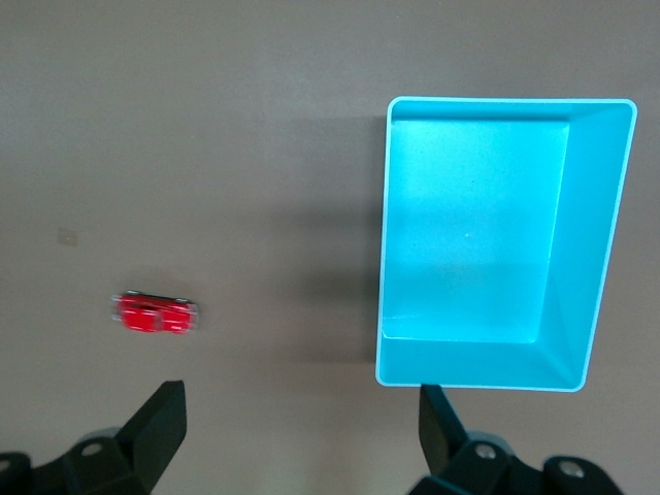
Point to the empty blue box. (583, 309)
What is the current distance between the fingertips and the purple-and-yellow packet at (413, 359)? Can't see any purple-and-yellow packet.
